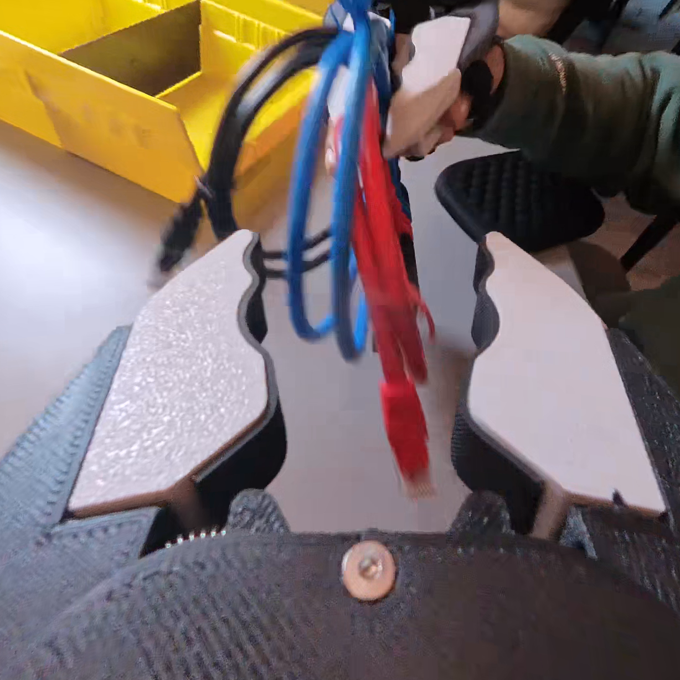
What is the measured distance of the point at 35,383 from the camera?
278 millimetres

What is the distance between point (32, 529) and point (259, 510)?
29 mm

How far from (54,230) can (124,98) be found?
0.114 m

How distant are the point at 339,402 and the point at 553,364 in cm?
22.4

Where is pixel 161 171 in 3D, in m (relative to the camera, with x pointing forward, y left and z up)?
(0.336, 0.135, 0.130)

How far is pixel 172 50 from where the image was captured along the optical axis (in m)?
0.419

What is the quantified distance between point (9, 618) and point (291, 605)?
0.031 metres

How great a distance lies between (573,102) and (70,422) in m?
0.415

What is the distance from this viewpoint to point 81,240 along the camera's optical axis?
0.334 m

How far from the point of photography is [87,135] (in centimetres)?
34.1

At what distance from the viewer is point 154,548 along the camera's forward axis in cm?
6.4

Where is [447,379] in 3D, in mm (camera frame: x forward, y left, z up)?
(321, -78, -26)

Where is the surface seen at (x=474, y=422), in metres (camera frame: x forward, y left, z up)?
(0.073, -0.022, -0.013)

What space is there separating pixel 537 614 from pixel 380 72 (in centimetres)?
17.8

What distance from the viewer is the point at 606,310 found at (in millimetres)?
397

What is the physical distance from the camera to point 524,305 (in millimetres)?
94

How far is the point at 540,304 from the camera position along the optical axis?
0.308ft

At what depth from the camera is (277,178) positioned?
0.405 m
